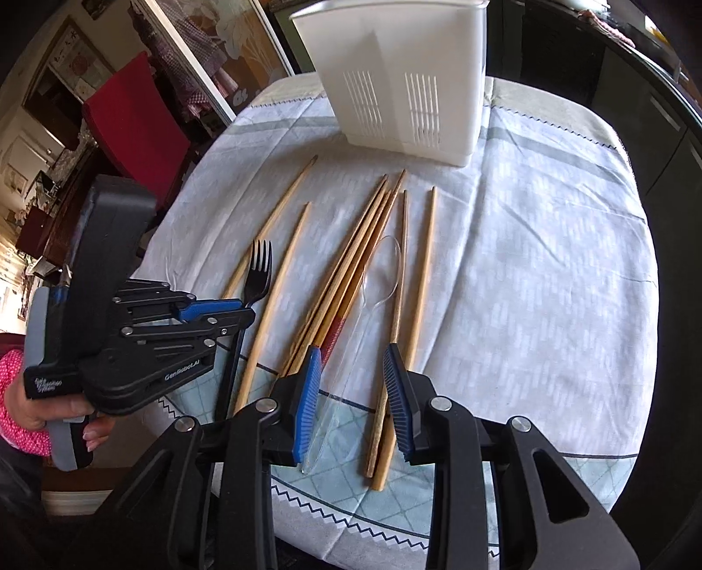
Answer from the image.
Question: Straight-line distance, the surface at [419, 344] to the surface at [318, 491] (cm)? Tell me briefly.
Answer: Somewhere around 13.4 centimeters.

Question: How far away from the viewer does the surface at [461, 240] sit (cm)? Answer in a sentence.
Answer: It's roughly 19.5 centimeters from the lens.

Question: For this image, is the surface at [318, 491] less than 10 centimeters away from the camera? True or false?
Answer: false

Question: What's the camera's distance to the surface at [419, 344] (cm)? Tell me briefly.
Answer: 17.9 centimeters or so.

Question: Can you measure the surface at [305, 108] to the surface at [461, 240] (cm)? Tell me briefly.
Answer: Estimated: 28.9 centimeters.

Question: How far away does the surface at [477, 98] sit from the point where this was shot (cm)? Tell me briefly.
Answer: About 14.4 centimeters.

